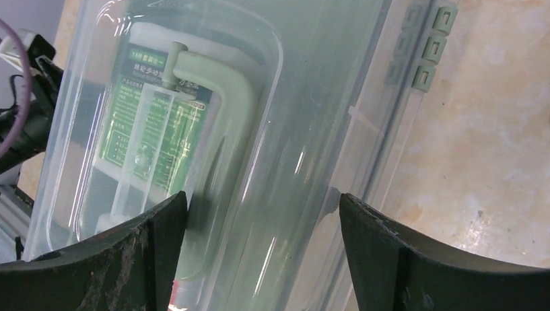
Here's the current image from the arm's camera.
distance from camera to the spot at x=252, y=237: 5 inches
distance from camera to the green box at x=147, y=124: 7 inches
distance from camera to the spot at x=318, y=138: 5 inches
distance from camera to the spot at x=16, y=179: 24 inches
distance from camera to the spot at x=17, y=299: 2 inches
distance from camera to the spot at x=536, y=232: 10 inches
